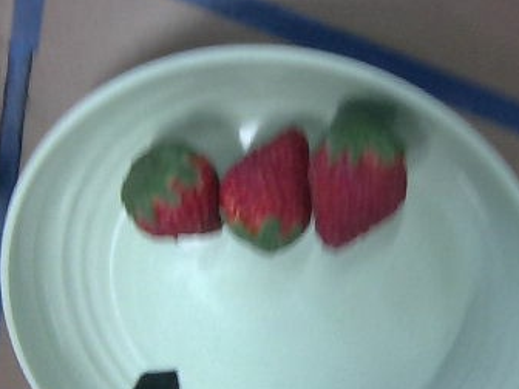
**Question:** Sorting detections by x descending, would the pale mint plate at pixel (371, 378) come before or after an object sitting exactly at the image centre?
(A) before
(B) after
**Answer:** A

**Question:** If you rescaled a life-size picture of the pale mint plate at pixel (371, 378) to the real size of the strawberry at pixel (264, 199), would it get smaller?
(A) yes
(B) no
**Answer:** A

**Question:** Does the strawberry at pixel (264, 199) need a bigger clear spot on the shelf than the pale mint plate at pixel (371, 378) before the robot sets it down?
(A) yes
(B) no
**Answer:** B

